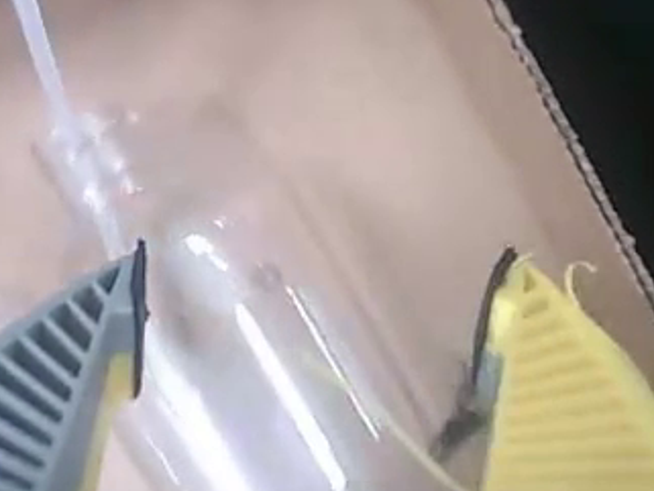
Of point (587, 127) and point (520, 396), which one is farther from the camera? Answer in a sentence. That would be point (587, 127).
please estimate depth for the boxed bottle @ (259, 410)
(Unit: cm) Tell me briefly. About 18.9 centimetres from the camera.
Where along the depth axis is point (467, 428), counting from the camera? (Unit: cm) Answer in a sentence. That's 18.2 centimetres.
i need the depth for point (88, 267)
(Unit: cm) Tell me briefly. Maybe 18.1 centimetres.
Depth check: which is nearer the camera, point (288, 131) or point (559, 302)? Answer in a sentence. That would be point (559, 302).
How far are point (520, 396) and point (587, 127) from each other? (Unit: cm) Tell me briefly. Roughly 8.3 centimetres in a straight line.
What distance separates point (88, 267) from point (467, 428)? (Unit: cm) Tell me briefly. About 7.9 centimetres.
